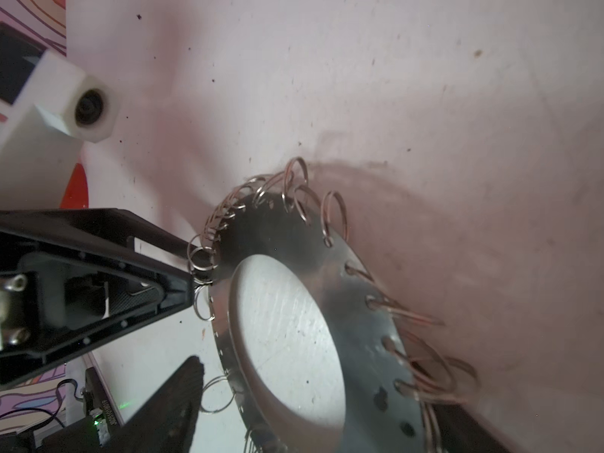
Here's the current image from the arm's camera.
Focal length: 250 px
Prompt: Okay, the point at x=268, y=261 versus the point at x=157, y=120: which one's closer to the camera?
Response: The point at x=268, y=261.

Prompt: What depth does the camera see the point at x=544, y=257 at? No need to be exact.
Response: ~7 centimeters.

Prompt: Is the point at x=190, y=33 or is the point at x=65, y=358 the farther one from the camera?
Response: The point at x=190, y=33.

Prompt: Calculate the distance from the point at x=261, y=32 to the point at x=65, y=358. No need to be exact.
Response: ~17 centimeters.

